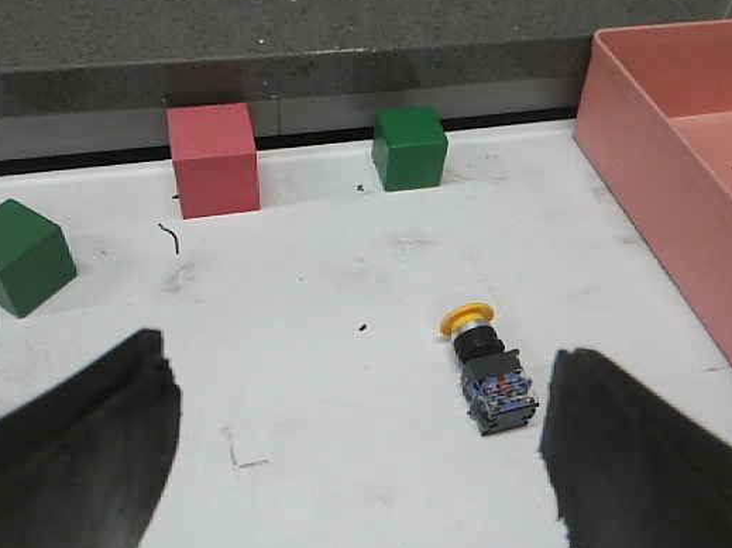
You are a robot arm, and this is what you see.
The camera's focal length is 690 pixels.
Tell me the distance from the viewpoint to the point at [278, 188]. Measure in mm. 553
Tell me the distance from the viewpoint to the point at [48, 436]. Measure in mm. 80
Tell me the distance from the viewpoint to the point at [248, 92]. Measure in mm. 531
